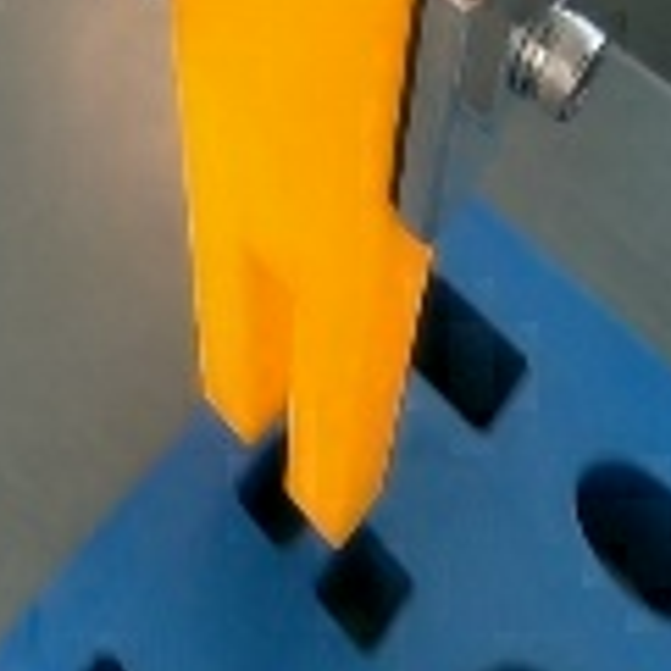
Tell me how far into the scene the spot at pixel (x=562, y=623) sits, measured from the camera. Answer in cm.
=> Its depth is about 25.7 cm.
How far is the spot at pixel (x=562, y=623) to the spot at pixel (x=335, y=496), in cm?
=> Close to 8.5 cm.
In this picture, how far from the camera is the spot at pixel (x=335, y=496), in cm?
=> The camera is 21.1 cm from the spot at pixel (x=335, y=496).
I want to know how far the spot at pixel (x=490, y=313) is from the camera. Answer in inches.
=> Its depth is about 11.7 in.
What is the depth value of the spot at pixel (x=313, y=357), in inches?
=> The depth is 7.1 in.
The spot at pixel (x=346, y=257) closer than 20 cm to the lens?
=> Yes.
